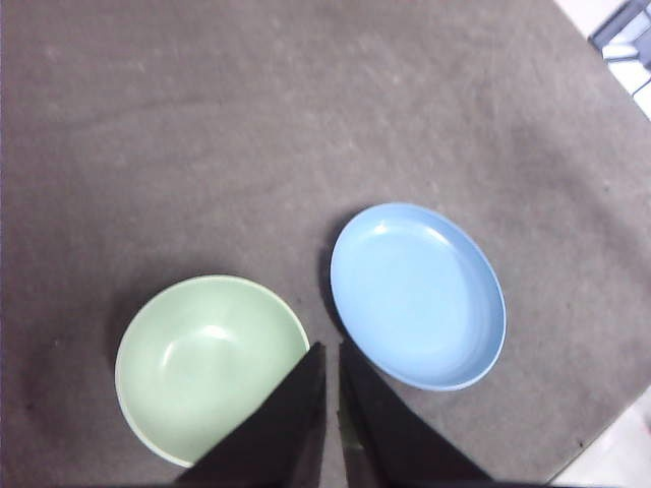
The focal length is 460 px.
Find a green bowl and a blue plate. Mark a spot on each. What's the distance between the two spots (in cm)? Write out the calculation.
Green bowl: pixel (216, 341), depth ≈ 38.9 cm
Blue plate: pixel (419, 300), depth ≈ 48.1 cm
Difference in the image plane ≈ 19.0 cm
Depth difference = 48.1 − 38.9 = 9.2 cm
Straight-line distance = √(difference in the image plane² + depth difference²) = √(19.0² + 9.2²) = 21.1 cm
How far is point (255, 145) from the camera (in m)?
0.501
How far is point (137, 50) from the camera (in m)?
0.499
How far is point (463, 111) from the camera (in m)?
0.676
